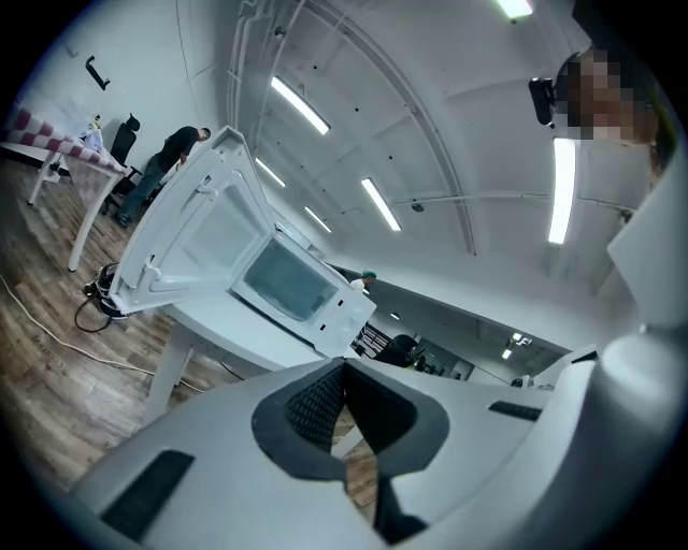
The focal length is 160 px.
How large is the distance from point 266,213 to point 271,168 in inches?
217.98

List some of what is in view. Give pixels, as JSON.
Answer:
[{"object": "microwave", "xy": [288, 280]}]

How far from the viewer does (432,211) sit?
107.19 inches

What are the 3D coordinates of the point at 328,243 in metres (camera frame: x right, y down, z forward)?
(-0.535, -1.162, 5.526)

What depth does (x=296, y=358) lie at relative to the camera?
0.373 m

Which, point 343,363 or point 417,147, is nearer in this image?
point 343,363

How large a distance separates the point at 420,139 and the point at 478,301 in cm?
291.4

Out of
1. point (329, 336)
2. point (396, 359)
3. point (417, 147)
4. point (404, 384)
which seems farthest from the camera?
point (417, 147)

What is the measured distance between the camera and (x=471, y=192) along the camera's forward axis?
192.7 centimetres

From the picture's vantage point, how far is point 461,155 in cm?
159.3

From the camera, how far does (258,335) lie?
352 mm

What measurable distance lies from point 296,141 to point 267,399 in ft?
15.313

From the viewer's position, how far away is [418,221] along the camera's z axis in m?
3.196

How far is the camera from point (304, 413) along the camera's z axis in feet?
0.215

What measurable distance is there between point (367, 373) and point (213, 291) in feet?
1.381

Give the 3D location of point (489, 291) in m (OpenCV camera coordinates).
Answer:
(2.716, 0.278, 2.420)

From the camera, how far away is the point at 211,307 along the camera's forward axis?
0.966 feet

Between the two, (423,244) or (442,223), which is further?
(423,244)
